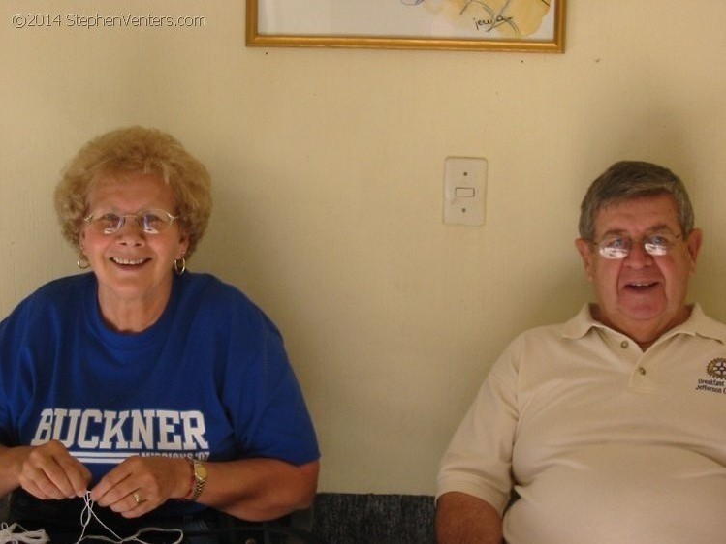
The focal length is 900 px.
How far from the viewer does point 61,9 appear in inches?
73.0

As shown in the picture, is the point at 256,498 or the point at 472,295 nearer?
the point at 256,498

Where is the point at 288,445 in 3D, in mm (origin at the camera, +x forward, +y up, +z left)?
(1613, -312, 134)

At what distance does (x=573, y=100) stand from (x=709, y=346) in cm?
56

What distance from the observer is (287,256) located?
1911 mm

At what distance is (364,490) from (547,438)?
470 millimetres

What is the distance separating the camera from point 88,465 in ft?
5.22

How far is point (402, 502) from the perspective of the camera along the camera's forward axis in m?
1.95

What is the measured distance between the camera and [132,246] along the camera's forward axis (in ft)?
5.23

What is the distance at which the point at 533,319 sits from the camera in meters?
1.91

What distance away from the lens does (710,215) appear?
1860 millimetres

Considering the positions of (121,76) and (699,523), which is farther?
(121,76)

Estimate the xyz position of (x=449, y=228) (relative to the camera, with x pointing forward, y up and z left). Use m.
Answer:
(1.88, 0.09, -0.18)

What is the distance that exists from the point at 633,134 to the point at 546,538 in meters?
0.83

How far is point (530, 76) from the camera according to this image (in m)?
1.83

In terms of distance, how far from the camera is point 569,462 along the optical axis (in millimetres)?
1632

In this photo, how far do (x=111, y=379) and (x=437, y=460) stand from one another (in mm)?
725

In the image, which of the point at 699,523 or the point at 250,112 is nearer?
the point at 699,523

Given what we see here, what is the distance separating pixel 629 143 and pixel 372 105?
535 millimetres

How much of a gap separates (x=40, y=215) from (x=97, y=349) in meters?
0.43

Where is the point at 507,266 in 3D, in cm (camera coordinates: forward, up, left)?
(189, 1, -30)
